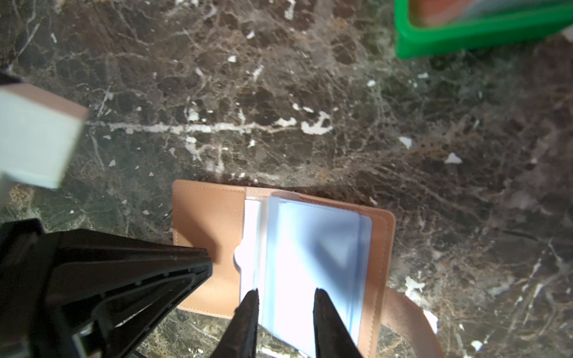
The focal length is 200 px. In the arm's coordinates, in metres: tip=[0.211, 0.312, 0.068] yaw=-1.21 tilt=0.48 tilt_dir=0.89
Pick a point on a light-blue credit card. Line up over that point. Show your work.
Light-blue credit card: pixel (313, 248)
Spot straight below the gripper: (302, 256)
Gap right in the image ~ 0.008 m
Gap up in the image ~ 0.007 m
Image right, in the arm's axes = (cos(yaw), sin(yaw)) = (cos(-1.21), sin(-1.21)) = (0.353, -0.936)
Image up, in the arm's axes = (-sin(yaw), cos(yaw)) = (0.936, 0.353)
Move = gap right * image right + gap up * image up = 0.008 * (0.353, -0.936) + 0.007 * (0.936, 0.353) = (0.009, -0.005) m
New position = tip + move = (0.211, 0.312) + (0.009, -0.005) = (0.220, 0.307) m
Length of the move = sqrt(0.009**2 + (-0.005)**2) = 0.010 m
Lined up already (within 0.02 m)? 0.010 < 0.02, so yes
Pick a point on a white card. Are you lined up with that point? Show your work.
White card: pixel (249, 235)
Spot straight below the gripper: (302, 256)
Gap right in the image ~ -0.042 m
Gap up in the image ~ 0.011 m
Image right, in the arm's axes = (cos(yaw), sin(yaw)) = (cos(-1.21), sin(-1.21)) = (0.353, -0.936)
Image up, in the arm's axes = (-sin(yaw), cos(yaw)) = (0.936, 0.353)
Move = gap right * image right + gap up * image up = -0.042 * (0.353, -0.936) + 0.011 * (0.936, 0.353) = (-0.005, 0.043) m
New position = tip + move = (0.211, 0.312) + (-0.005, 0.043) = (0.206, 0.355) m
Length of the move = sqrt((-0.005)**2 + 0.043**2) = 0.043 m
Lined up (within 0.02 m)? 0.043 >= 0.02, so no
